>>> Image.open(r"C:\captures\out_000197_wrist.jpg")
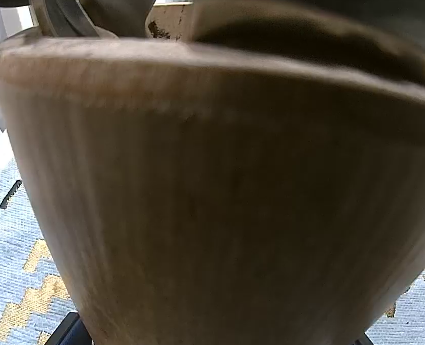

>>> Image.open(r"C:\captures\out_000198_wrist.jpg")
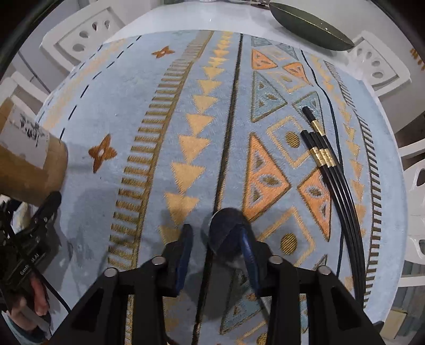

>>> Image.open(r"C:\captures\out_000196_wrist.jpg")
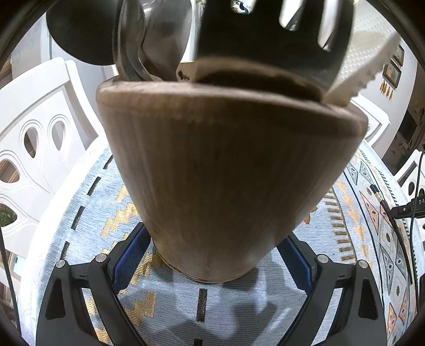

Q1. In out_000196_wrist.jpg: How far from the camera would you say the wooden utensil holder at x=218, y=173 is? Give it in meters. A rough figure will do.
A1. 0.04

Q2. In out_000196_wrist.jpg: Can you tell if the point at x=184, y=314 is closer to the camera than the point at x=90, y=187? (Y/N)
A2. Y.

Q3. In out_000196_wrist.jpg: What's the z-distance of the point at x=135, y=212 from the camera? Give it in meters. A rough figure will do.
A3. 0.13

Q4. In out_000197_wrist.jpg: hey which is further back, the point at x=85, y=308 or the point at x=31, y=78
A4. point at x=85, y=308

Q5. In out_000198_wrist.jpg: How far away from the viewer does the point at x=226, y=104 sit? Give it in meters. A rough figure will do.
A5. 0.16

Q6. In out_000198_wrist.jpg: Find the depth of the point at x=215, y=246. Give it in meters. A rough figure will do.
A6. 0.11

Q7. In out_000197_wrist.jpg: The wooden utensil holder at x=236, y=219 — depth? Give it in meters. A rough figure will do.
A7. 0.04

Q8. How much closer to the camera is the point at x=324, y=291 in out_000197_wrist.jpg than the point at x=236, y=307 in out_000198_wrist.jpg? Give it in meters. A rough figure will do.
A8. 0.06

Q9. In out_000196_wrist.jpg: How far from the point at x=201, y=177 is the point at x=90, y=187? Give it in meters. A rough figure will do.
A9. 0.17

